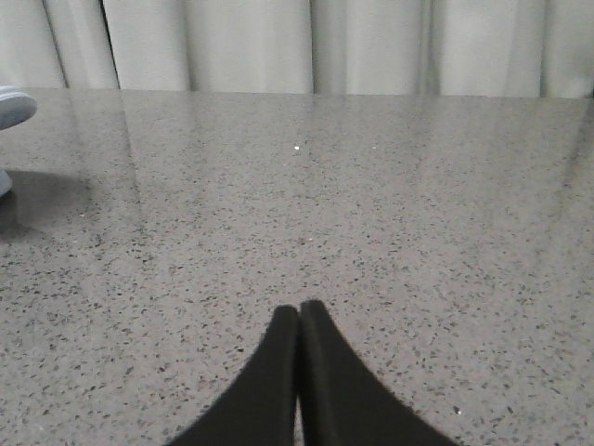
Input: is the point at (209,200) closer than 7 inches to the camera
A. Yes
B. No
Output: B. No
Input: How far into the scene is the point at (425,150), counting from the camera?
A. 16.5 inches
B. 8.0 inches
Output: A. 16.5 inches
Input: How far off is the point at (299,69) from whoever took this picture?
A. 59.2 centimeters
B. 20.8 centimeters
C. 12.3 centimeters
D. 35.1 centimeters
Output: A. 59.2 centimeters
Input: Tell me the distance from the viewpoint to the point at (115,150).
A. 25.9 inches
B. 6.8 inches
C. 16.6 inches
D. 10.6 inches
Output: C. 16.6 inches
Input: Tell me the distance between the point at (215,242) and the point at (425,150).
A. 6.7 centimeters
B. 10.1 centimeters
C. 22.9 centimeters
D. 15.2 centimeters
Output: C. 22.9 centimeters
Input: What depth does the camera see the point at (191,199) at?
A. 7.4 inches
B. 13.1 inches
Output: B. 13.1 inches
